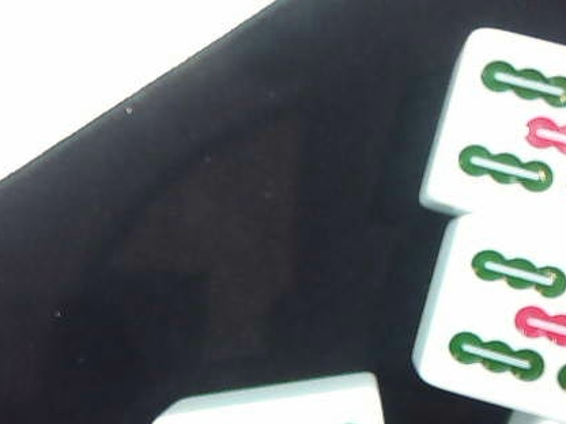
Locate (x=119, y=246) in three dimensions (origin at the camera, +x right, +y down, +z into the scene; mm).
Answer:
(-36, 8, 140)

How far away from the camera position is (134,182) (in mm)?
141

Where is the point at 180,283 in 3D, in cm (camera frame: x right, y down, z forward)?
(-2.3, 1.6, 13.8)

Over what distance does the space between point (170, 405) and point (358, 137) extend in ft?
0.236

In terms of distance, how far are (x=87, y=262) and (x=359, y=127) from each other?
6.7 centimetres

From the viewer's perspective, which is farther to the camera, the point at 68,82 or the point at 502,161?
the point at 68,82

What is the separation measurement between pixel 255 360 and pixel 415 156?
57 mm

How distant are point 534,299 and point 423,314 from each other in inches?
0.84

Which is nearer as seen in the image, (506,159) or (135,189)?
(506,159)

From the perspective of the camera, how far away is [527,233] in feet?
0.354

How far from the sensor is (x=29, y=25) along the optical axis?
0.149 meters

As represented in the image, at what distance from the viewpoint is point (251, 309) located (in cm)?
13.5

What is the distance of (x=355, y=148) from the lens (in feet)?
0.443

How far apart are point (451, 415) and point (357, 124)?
6.6cm

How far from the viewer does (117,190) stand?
14.1cm

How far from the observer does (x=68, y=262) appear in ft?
0.463

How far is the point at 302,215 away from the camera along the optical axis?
0.444 feet

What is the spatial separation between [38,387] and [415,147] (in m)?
0.099

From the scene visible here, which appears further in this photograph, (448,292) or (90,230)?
(90,230)

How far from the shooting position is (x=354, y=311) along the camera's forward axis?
13.2 cm

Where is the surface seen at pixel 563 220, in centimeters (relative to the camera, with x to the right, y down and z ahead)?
(5.0, 0.2, 10.7)
